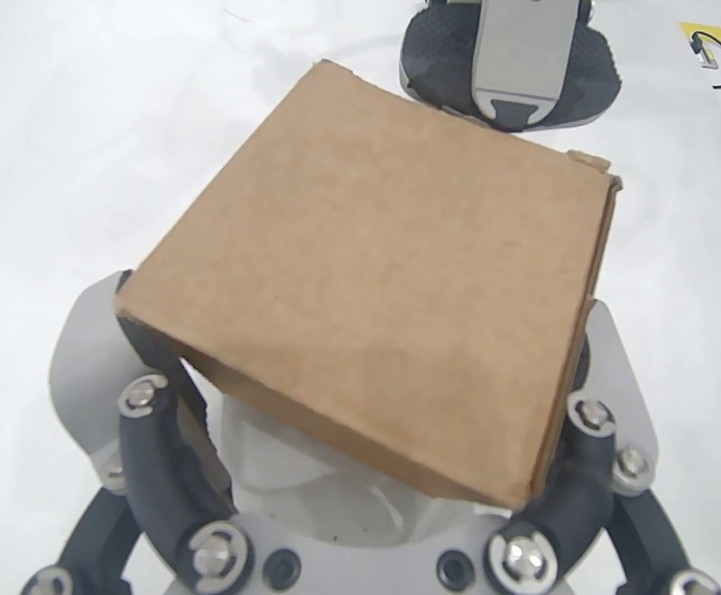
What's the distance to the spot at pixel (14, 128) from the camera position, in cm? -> 19.7 centimetres
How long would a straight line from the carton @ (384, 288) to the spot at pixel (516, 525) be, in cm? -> 4.6 centimetres
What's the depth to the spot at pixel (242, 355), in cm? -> 7.6 centimetres
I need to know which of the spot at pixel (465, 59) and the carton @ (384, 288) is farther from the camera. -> The spot at pixel (465, 59)
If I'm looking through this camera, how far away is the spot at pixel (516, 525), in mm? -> 60 millimetres
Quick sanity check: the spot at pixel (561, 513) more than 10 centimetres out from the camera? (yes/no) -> No
